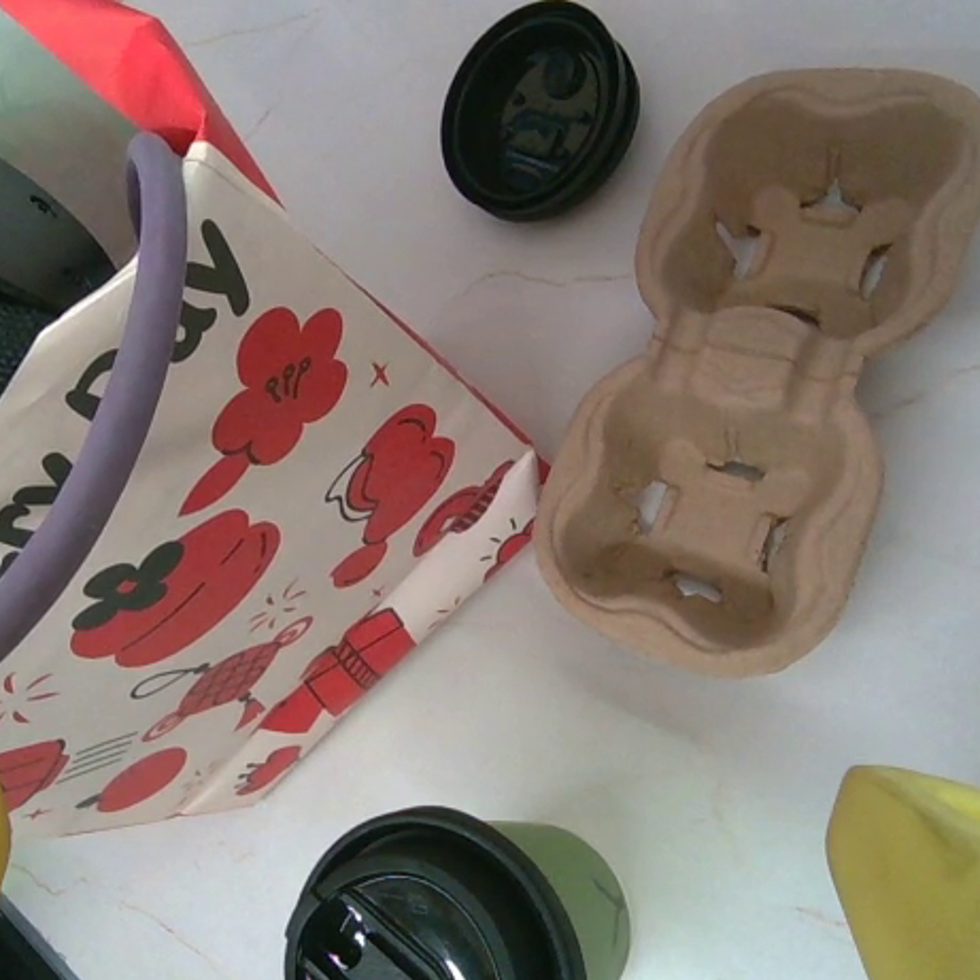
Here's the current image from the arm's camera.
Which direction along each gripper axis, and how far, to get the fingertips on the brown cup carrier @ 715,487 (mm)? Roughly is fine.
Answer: right 114 millimetres; down 63 millimetres; forward 220 millimetres
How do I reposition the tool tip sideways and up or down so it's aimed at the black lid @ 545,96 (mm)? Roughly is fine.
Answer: right 59 millimetres; up 71 millimetres
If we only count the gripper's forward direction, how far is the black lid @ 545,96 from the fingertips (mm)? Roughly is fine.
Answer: around 358 millimetres
